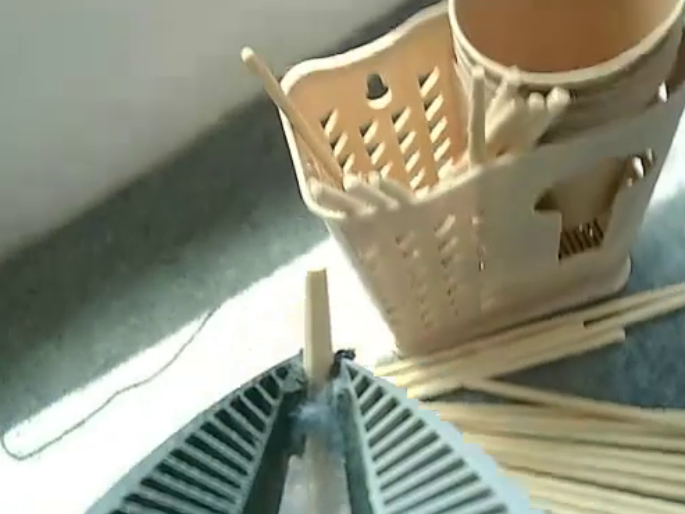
What's the camera's distance to the spot at pixel (585, 464)? -> Approx. 315 mm
Could you estimate how far the spot at pixel (241, 274) is from the camera? -> Approx. 417 mm
Is the spot at pixel (663, 142) nearer the camera than the spot at pixel (65, 271) is? True or false? -> True
Need depth of the spot at pixel (505, 431) from the camera. -> Approx. 331 mm
What is the depth value of the spot at pixel (18, 67)? -> Approx. 375 mm
how far apart the spot at pixel (585, 464) and the spot at pixel (65, 271) -> Approx. 363 mm
What distance separates the spot at pixel (20, 39) from the camera? -> Approx. 364 mm
What is the distance between the spot at pixel (241, 274) and the spot at pixel (505, 431), measured point to point? -> Approx. 194 mm
